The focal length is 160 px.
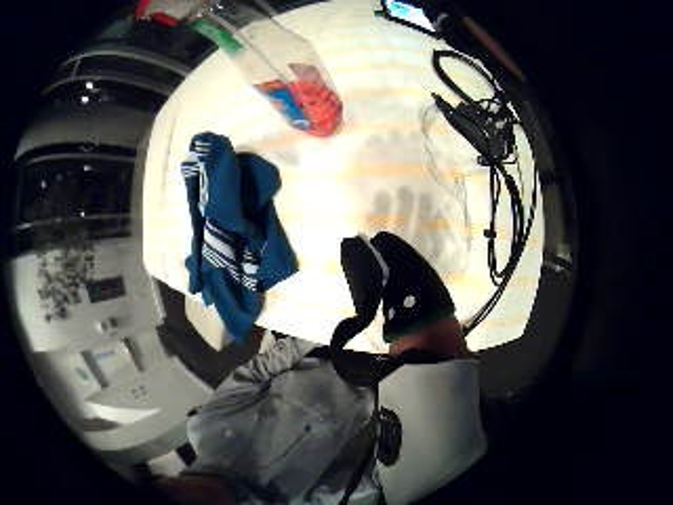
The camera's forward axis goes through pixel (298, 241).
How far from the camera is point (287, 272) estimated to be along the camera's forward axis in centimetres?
23.7

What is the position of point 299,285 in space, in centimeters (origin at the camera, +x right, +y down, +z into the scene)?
(0.2, 6.8, 24.8)

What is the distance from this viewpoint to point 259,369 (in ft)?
1.448

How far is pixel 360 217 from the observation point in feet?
0.650

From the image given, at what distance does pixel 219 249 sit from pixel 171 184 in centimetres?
39.6

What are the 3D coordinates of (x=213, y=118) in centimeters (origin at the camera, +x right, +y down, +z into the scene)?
(-20.9, -30.2, 30.9)

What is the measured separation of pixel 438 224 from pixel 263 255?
0.794 ft

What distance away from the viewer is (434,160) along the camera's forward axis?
0.484 ft

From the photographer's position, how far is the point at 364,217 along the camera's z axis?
19.6 centimetres

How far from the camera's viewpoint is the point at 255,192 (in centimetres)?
23.7

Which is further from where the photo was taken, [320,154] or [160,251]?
[160,251]

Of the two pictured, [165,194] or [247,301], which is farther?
[165,194]

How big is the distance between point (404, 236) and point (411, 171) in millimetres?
81

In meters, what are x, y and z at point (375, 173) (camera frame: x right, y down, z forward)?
(0.096, -0.085, 0.184)

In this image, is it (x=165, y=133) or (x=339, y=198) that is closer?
(x=339, y=198)

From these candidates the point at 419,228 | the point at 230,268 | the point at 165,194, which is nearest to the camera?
the point at 419,228

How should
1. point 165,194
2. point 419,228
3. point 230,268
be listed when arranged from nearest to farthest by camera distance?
point 419,228
point 230,268
point 165,194

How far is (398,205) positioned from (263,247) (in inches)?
7.66

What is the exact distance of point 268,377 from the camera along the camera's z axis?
1.394 feet

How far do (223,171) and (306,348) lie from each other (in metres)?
0.552

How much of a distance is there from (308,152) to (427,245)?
0.203 meters

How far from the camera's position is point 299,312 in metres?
0.254

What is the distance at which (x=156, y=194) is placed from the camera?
1.610ft
